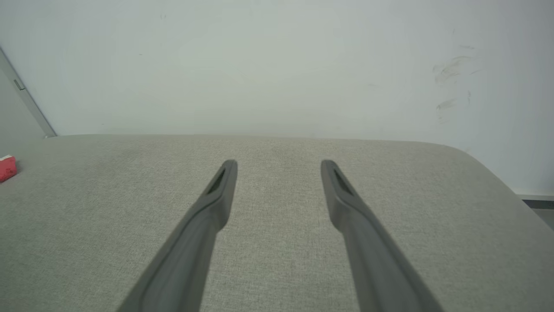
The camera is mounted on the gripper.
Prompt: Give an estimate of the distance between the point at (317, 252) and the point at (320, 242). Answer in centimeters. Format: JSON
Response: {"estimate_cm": 1.3}

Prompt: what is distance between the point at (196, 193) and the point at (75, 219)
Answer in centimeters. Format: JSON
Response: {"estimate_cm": 16.7}

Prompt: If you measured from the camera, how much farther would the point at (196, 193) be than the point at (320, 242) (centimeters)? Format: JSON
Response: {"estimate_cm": 7.1}

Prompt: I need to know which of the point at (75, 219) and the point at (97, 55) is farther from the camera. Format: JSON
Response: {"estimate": "point at (97, 55)"}

